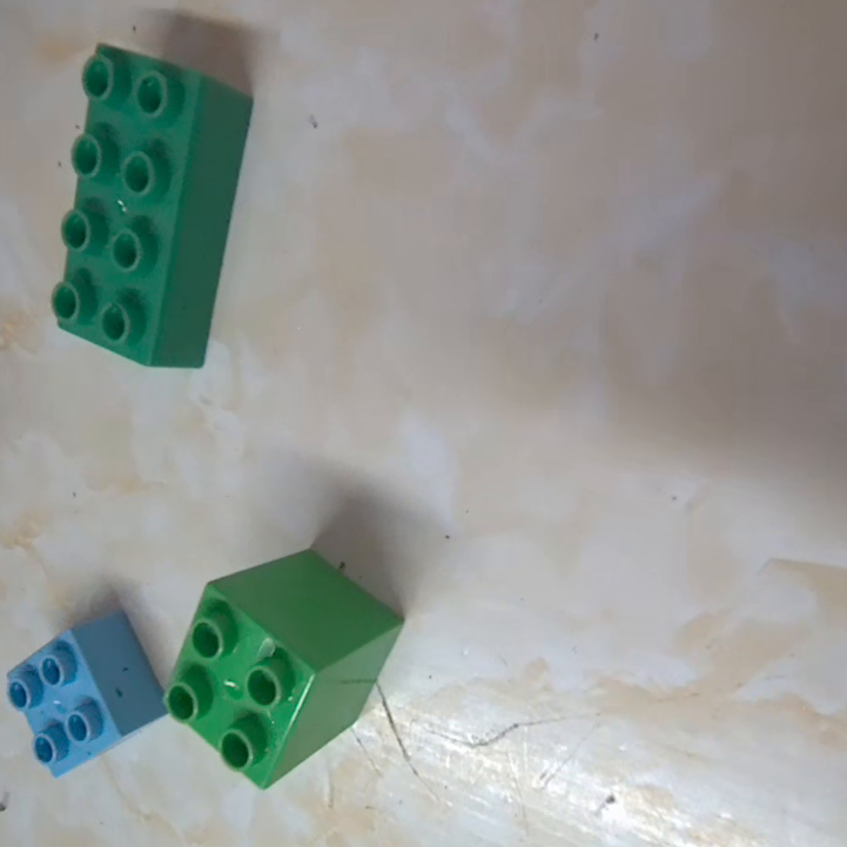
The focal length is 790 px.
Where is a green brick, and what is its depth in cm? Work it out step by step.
Pixel: (166, 125)
Opposite edges: (75, 195), (228, 224)
Apparent size = √((228 - 75)² + (224 - 195)²) = 156 px
Actual size ≈ 3.7 cm
Distance = focal length × actual size / apparent size = 790 × 3.7 / 156 = 18.7 cm
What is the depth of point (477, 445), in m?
0.183
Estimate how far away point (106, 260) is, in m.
0.193
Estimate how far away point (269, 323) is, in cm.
20.0
